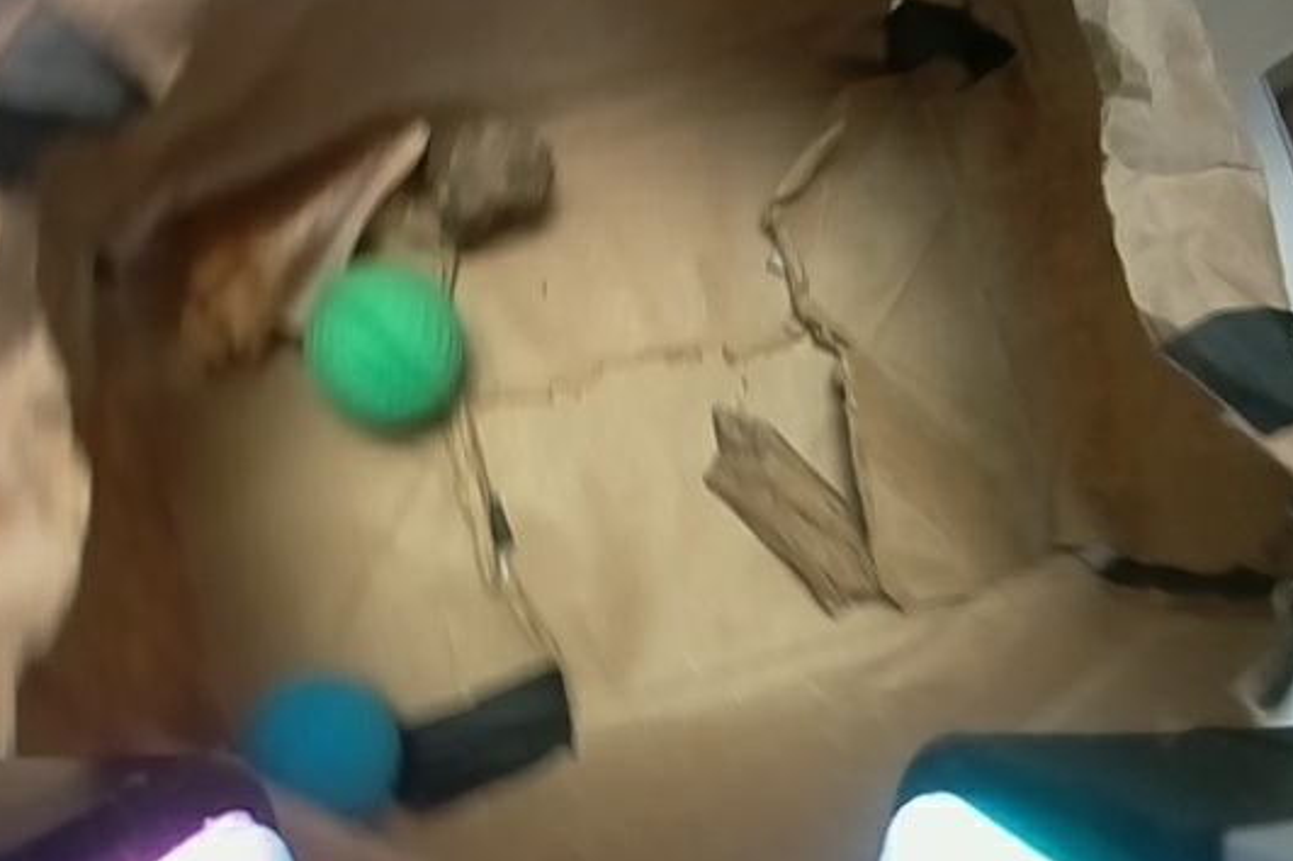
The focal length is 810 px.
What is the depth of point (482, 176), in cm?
20.5
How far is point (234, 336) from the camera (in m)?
0.205
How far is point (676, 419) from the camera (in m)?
0.226
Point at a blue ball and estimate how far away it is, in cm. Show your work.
Pixel: (322, 740)
Endpoints: (249, 715), (399, 765)
Apparent size = sqrt((399 - 249)^2 + (765 - 715)^2) = 158 px
Real size: about 3.9 cm
Depth = focal length * real size / apparent size = 810 * 3.9 / 158 = 20.0 cm
